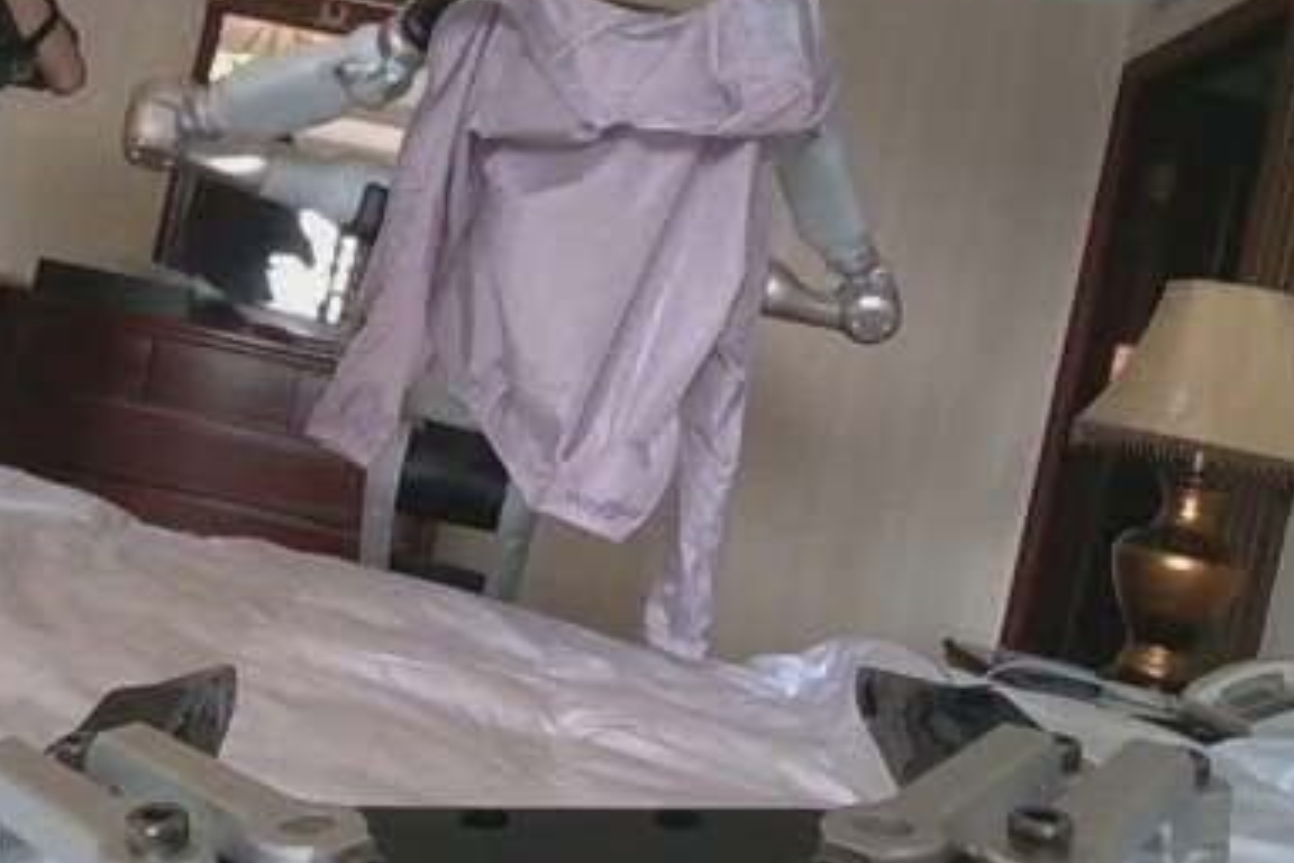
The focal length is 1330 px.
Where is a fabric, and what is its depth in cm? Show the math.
Pixel: (564, 271)
Edges: (386, 222), (754, 306)
Size in the image = sqrt((754 - 386)^2 + (306 - 222)^2) = 377 px
Physical size ≈ 42.2 cm
Distance from the camera = focal length * physical size / size in the image = 1330 * 42.2 / 377 = 148.9 cm
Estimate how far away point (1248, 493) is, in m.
2.384
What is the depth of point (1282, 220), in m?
2.638
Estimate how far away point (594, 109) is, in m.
1.468
